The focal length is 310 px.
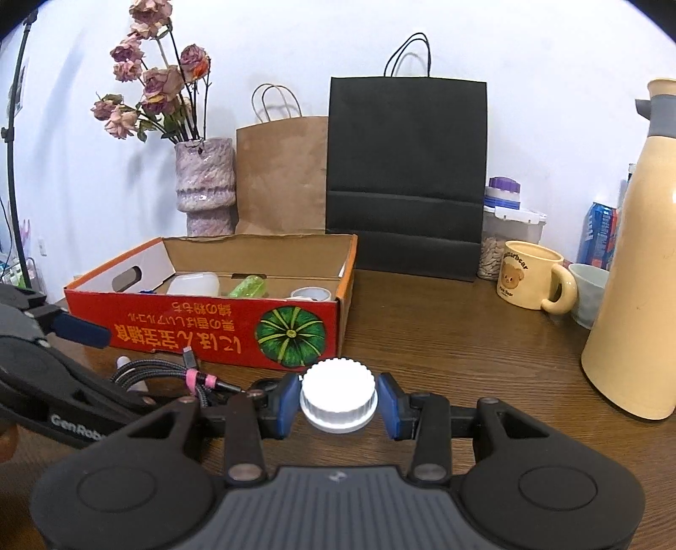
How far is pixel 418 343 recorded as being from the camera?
12.59 inches

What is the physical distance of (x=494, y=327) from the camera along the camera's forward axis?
0.351 meters

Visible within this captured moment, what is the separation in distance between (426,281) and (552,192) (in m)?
0.336

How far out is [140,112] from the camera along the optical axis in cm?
47.9

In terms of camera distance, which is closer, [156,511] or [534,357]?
[156,511]

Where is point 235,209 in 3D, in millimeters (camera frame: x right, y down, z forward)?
(-230, -213, 647)

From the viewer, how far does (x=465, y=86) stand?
0.368 m

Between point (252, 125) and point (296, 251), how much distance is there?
1.056 feet

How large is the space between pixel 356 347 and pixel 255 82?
61.2 centimetres

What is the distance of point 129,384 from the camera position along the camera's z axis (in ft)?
0.634

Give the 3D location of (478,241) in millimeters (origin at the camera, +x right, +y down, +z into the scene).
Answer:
(221, -102, 459)

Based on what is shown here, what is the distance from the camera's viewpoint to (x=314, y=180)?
21.56 inches

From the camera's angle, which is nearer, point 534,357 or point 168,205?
point 534,357

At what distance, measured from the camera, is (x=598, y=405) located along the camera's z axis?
21.3 centimetres

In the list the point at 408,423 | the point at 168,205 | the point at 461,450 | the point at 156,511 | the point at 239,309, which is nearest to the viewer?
the point at 156,511

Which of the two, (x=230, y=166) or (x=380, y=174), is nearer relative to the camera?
(x=380, y=174)

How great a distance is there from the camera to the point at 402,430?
0.095m

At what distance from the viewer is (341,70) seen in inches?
19.56

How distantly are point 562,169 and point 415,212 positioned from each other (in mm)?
340

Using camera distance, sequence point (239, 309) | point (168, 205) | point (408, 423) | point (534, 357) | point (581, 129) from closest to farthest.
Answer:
point (408, 423), point (239, 309), point (534, 357), point (581, 129), point (168, 205)

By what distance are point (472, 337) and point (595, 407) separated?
0.162m

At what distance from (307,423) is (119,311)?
0.730 ft

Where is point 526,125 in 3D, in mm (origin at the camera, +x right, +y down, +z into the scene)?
(357, -344, 447)
